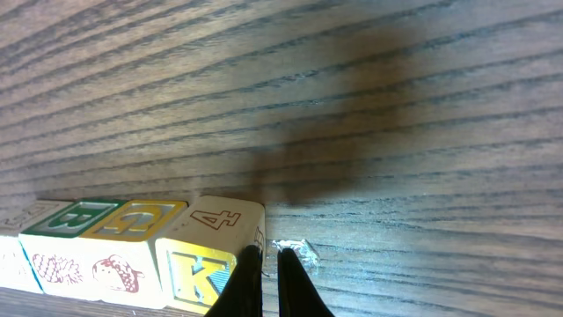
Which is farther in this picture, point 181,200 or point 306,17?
point 181,200

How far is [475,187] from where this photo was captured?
93 mm

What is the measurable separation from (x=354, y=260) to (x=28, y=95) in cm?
15.7

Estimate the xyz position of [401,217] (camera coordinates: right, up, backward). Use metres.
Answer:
(0.044, -0.022, -0.102)

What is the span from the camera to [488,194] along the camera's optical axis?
3.63 inches

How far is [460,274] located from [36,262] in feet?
0.55

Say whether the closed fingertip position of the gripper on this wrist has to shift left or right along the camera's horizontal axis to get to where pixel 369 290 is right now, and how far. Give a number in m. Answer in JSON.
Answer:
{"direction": "right", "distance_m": 0.038}

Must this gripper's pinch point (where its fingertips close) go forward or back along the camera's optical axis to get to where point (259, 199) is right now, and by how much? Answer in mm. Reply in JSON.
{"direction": "forward", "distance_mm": 20}

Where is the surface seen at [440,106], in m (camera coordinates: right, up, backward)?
(0.049, 0.015, -0.087)

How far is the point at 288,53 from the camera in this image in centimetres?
9.2

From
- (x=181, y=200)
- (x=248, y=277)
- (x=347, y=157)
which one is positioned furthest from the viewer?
(x=181, y=200)

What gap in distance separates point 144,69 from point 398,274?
0.411 ft

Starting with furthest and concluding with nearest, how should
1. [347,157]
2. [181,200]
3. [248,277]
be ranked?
[181,200], [347,157], [248,277]

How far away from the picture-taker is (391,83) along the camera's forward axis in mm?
88

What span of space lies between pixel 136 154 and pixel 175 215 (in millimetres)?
32

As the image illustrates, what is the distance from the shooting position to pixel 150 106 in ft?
0.36

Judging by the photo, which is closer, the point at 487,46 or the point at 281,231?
the point at 487,46

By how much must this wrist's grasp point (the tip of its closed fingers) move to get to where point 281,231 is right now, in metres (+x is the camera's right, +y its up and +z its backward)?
(0.001, 0.005, -0.023)

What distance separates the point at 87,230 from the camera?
110mm

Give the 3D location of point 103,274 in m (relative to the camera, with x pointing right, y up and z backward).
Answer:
(-0.067, -0.045, -0.108)

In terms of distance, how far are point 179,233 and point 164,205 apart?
29 millimetres

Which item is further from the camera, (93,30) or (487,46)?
(93,30)

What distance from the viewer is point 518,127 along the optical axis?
84 millimetres

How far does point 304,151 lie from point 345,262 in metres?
0.05

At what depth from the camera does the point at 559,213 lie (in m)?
0.09

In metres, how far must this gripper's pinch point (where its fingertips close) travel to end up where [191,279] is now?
0.03

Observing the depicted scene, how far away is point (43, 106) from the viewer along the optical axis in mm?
125
